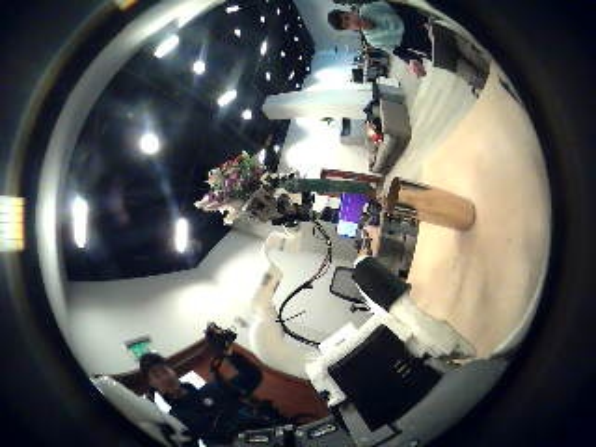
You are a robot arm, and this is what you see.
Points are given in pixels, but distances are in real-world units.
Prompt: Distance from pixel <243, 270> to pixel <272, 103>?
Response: ~427cm.

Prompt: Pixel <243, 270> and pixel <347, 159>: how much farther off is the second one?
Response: ~146cm.

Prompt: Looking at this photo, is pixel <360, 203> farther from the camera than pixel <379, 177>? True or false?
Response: False.

